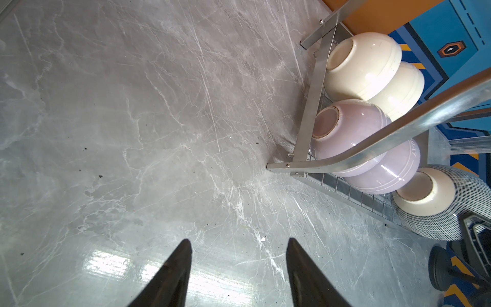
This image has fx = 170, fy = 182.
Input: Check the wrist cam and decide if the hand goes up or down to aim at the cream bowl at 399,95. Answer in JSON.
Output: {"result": "up"}
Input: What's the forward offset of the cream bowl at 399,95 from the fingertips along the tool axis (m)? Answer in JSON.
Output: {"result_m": 0.218}
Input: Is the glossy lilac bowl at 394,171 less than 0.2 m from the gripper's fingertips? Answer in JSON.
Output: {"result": false}
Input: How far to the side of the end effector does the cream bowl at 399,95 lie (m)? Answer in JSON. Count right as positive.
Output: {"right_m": 0.253}
